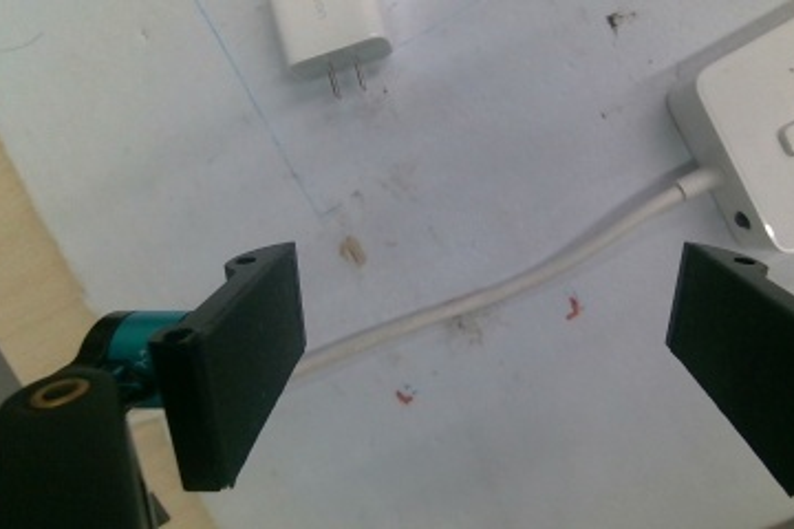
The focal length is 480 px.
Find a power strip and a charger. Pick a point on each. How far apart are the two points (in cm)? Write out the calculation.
Power strip: pixel (792, 113), depth ≈ 19.1 cm
Charger: pixel (334, 36), depth ≈ 20.3 cm
Difference across the image ≈ 19.1 cm
Depth difference = 20.3 − 19.1 = 1.2 cm
Straight-line distance = √(difference across the image² + depth difference²) = √(19.1² + 1.2²) = 19.1 cm
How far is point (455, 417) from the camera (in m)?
0.24
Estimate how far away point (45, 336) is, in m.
0.26
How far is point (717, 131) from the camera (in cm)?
19.3
